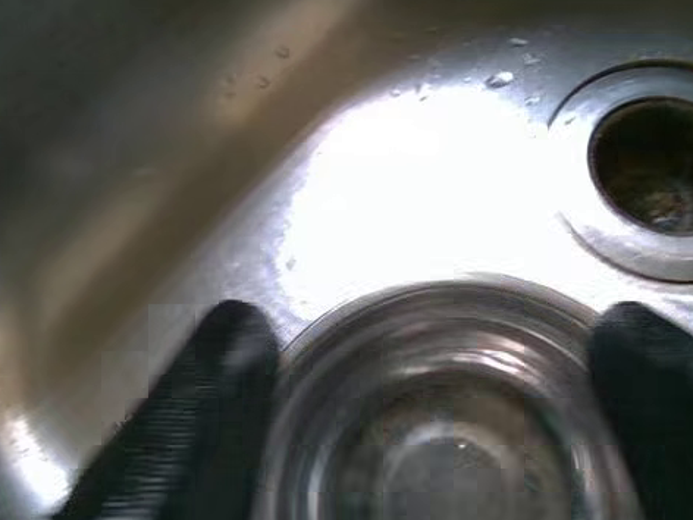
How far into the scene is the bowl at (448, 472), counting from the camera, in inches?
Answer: 6.7 inches.
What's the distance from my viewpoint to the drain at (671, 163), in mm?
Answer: 233 millimetres.
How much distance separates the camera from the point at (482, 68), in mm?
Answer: 250 millimetres.
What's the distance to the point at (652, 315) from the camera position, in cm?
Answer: 8.6 centimetres.
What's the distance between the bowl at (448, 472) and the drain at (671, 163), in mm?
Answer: 155 millimetres.
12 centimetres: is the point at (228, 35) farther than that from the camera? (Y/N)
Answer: Y.
